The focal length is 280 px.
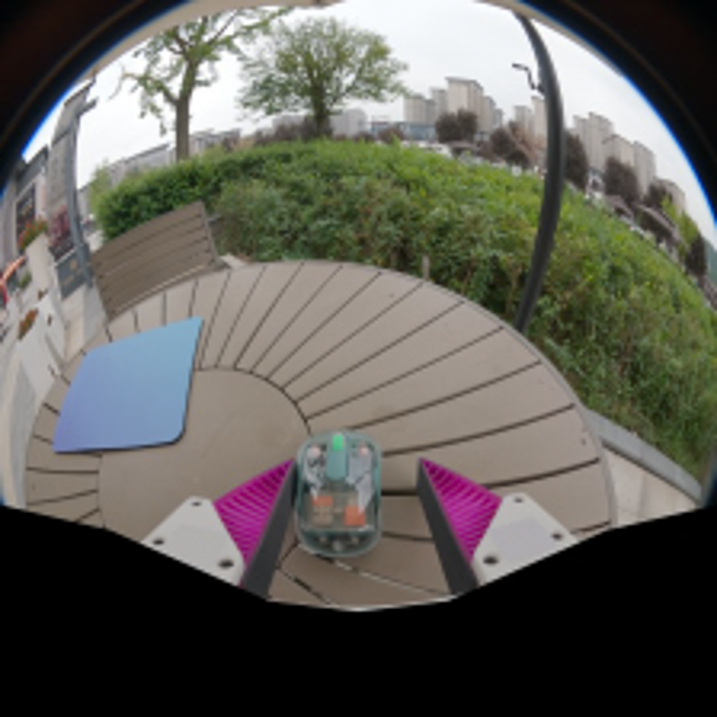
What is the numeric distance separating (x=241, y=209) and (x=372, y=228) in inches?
53.73

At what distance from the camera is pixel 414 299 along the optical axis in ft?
1.27

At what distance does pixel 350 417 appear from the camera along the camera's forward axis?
0.790 feet

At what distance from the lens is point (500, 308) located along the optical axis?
137.3 centimetres

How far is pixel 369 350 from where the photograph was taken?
0.30m

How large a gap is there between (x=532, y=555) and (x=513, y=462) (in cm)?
16.3

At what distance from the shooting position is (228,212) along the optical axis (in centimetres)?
225.5

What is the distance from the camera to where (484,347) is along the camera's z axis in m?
0.31

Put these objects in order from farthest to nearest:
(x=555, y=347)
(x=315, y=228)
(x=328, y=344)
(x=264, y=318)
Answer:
(x=315, y=228)
(x=555, y=347)
(x=264, y=318)
(x=328, y=344)

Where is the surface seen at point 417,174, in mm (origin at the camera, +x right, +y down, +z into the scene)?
(442, -1378, 1749)

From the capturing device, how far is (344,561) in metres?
0.15

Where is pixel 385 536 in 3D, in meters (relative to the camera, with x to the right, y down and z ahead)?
(0.019, 0.124, 0.166)

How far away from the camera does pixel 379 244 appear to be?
164.6cm

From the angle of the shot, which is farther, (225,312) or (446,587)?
(225,312)

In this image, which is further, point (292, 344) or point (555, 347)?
point (555, 347)

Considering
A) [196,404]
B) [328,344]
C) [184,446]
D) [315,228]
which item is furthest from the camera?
[315,228]

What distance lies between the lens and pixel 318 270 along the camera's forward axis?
458 millimetres

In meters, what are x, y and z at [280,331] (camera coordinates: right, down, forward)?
(-0.097, -0.032, 0.334)

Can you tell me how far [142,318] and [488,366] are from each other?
21.07 inches

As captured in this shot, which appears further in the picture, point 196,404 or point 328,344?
point 328,344

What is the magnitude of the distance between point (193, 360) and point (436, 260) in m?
1.46

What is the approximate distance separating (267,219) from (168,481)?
2303 mm

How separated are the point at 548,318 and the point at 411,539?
1.42 m
